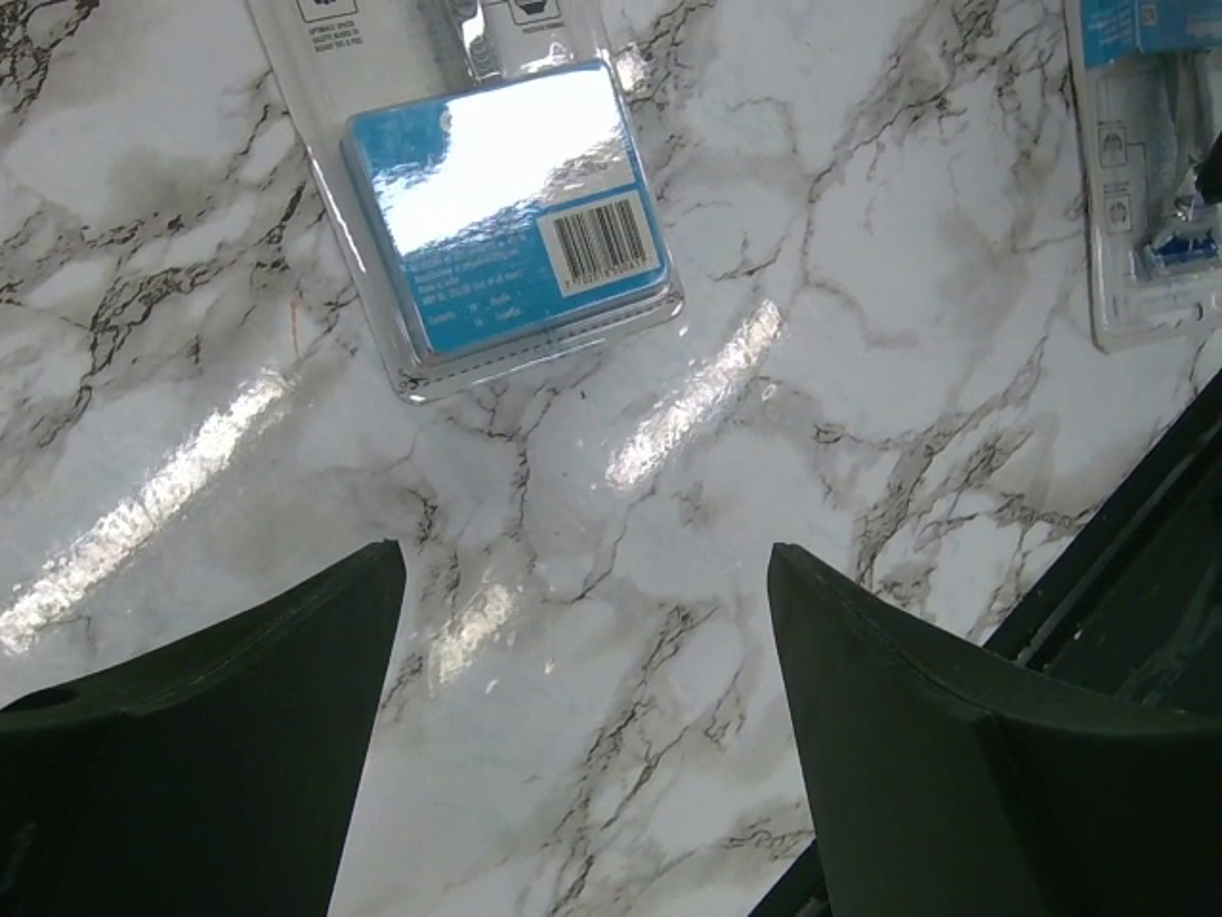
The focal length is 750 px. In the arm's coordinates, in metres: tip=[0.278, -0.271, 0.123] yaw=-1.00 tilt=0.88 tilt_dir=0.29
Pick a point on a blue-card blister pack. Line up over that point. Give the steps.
Blue-card blister pack: at (464, 125)
Where the gripper would land: (495, 511)
Error right in the picture ≈ -0.013 m
Error up in the picture ≈ 0.114 m
Picture right, in the arm's axes = (cos(yaw), sin(yaw)) = (cos(-1.00), sin(-1.00)) = (0.540, -0.841)
Picture up, in the arm's axes = (-sin(yaw), cos(yaw)) = (0.841, 0.540)
Move = error right · picture right + error up · picture up = -0.013 · (0.540, -0.841) + 0.114 · (0.841, 0.540) = (0.089, 0.072) m
New position = tip + move = (0.278, -0.271) + (0.089, 0.072) = (0.367, -0.199) m
Length of the move = √(0.089² + 0.072²) = 0.114 m
Lined up before moving (within 0.02 m)? 0.114 ≥ 0.02, so no
